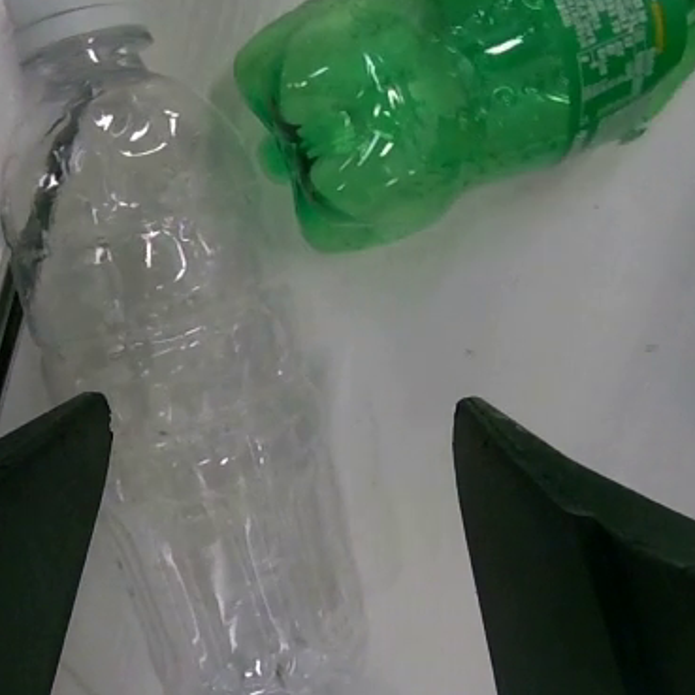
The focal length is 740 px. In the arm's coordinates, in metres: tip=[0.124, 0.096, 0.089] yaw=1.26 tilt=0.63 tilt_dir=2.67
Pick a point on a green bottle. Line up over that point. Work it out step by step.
Green bottle: pixel (535, 44)
Where the gripper would land: (258, 312)
Error right in the image ≈ 0.060 m
Error up in the image ≈ 0.074 m
Image right, in the arm's axes = (cos(yaw), sin(yaw)) = (cos(1.26), sin(1.26)) = (0.306, 0.952)
Image up, in the arm's axes = (-sin(yaw), cos(yaw)) = (-0.952, 0.306)
Move = error right · image right + error up · image up = 0.060 · (0.306, 0.952) + 0.074 · (-0.952, 0.306) = (-0.052, 0.080) m
Target = tip + move = (0.124, 0.096) + (-0.052, 0.080) = (0.072, 0.176) m
Length of the move = √((-0.052)² + 0.080²) = 0.095 m
Already lined up (within 0.02 m)? 0.095 ≥ 0.02, so no
